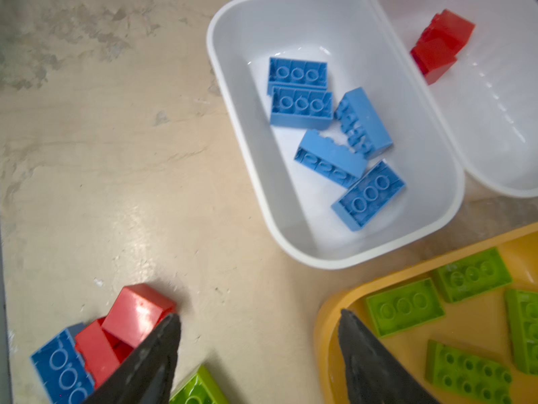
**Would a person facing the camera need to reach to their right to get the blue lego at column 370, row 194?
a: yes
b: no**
b

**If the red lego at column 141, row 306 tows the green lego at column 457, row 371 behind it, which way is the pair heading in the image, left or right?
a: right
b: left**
b

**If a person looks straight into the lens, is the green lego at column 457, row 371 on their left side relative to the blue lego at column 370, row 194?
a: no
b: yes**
b

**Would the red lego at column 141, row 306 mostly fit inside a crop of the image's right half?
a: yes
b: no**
b

